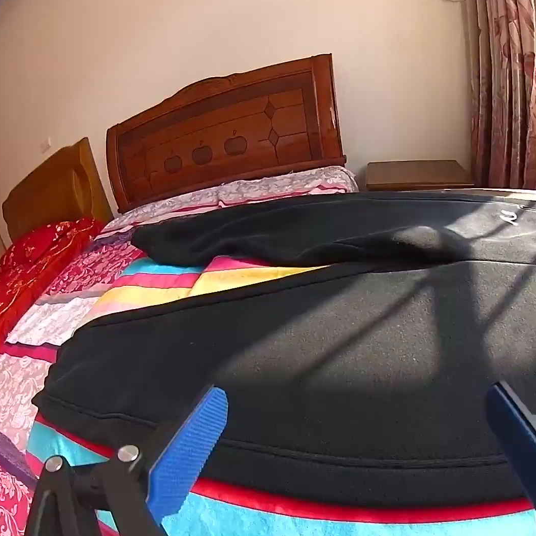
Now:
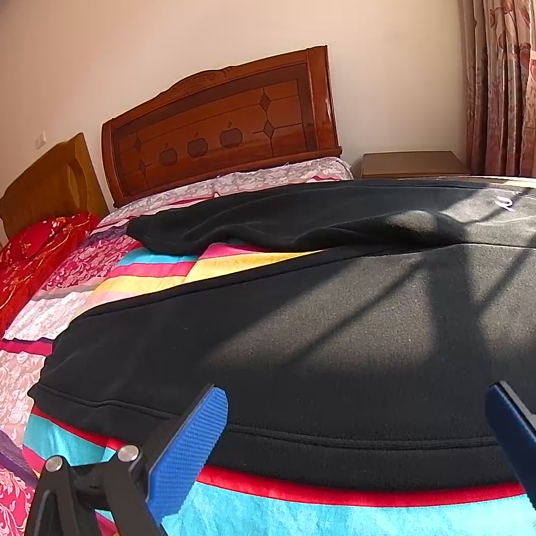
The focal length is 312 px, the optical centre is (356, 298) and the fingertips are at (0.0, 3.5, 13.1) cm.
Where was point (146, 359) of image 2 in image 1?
[152, 373]
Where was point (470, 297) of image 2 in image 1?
[475, 315]
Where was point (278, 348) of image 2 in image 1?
[284, 366]
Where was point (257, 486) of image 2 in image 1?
[264, 502]
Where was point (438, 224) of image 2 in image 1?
[443, 240]
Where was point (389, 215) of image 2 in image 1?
[394, 231]
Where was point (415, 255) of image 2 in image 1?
[420, 272]
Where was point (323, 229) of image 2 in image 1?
[328, 245]
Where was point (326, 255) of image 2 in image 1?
[331, 271]
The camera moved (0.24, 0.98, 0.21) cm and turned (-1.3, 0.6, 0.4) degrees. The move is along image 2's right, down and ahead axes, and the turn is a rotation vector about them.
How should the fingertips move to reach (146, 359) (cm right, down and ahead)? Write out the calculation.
Same point in image 1: (152, 373)
Lens distortion: too large to triangulate
Estimated depth ~ 25.5 cm
Right of the camera ~ -20.9 cm
Down from the camera ~ 6.1 cm
From the fingertips = (right, down, depth) - fingertips = (-20.9, 6.1, 25.5) - (0.0, 3.5, 13.1) = (-20.9, 2.6, 12.4) cm
Between the fingers? no
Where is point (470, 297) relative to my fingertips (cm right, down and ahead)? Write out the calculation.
Same point in image 1: (475, 315)
Lens distortion: too large to triangulate
Estimated depth ~ 26.8 cm
Right of the camera ~ 10.3 cm
Down from the camera ~ -0.1 cm
From the fingertips = (right, down, depth) - fingertips = (10.3, -0.1, 26.8) - (0.0, 3.5, 13.1) = (10.3, -3.6, 13.7) cm
Between the fingers? no
